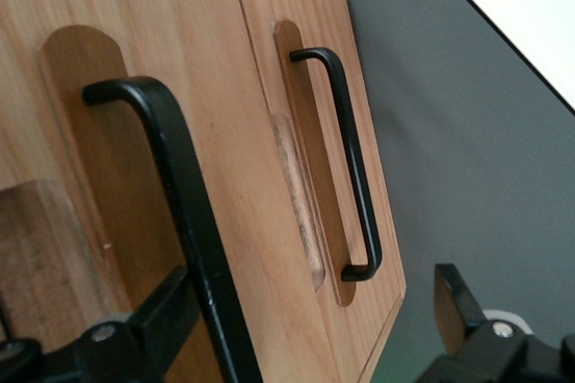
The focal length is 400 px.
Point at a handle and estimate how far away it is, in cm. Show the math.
Location: (156, 106)
Endpoints: (119, 79), (250, 338)
Apparent size = √((250 − 119)² + (338 − 79)²) = 290 px
Physical size ≈ 9.7 cm
Depth = focal length × physical size ÷ apparent size = 400 × 9.7 ÷ 290 = 13.4 cm
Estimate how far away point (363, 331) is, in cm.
30.7
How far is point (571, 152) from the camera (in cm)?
33.0
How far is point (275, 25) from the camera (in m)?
0.249
